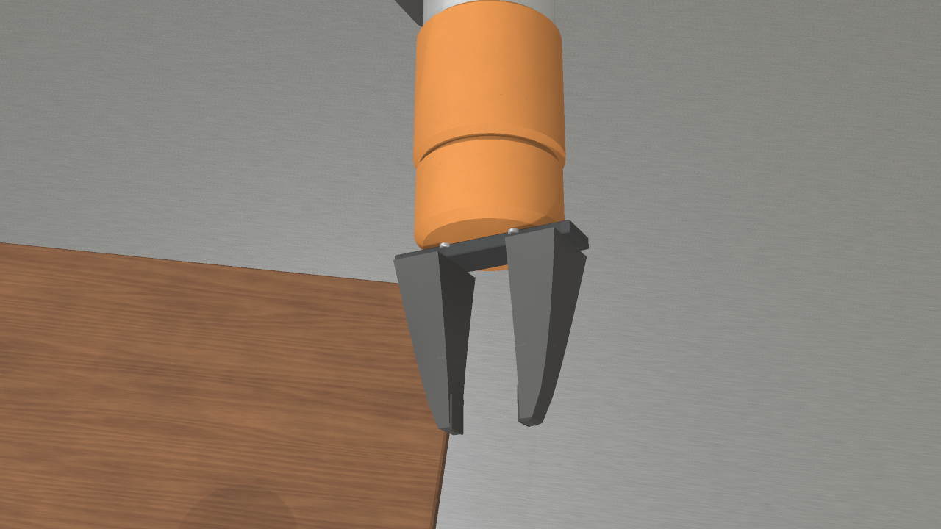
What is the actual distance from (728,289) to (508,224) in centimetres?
117.7

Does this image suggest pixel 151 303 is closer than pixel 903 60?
Yes

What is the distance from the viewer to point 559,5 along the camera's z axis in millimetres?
1890

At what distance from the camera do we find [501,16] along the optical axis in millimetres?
478

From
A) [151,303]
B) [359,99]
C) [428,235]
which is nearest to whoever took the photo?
[428,235]

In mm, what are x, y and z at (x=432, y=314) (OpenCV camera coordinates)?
(-17, 22, 460)

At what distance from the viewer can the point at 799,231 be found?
1.623 metres

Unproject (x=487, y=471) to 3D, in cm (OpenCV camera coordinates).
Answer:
(2.3, 27.9, 142.0)

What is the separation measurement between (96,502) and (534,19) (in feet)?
1.610

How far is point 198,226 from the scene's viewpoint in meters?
1.641

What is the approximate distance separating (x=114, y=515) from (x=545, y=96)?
1.547 feet

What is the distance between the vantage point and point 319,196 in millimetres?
1669

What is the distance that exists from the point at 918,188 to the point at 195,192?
114.3 cm

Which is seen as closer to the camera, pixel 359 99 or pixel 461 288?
pixel 461 288

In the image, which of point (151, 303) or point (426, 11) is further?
point (151, 303)

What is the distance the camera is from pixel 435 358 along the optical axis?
0.456m

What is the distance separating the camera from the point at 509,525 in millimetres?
1379

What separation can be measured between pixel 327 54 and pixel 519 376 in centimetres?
148.1

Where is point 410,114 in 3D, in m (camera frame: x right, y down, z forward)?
(-0.100, -0.249, 1.757)

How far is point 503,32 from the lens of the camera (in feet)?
1.559

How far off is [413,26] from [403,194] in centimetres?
36.7

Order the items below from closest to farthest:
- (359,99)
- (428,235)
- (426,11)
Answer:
(428,235) → (426,11) → (359,99)

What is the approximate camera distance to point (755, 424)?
1452 millimetres
